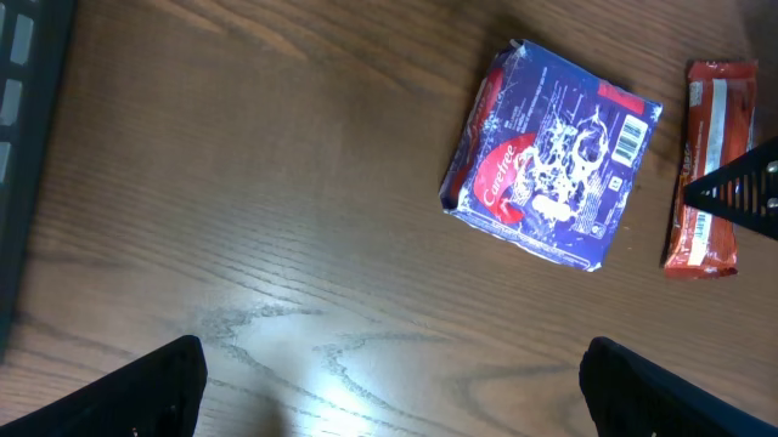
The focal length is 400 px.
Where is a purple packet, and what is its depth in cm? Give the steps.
Location: (539, 180)
Edge pixels: (513, 242), (585, 71)
Size in pixels = sqrt((585 - 513)**2 + (242 - 71)**2) = 186 px
Physical size ~ 12.5 cm
Distance = focal length * physical size / size in pixels = 400 * 12.5 / 186 = 26.9 cm
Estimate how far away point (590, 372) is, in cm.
9.0
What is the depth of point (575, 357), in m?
0.345
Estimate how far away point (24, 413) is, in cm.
29.3
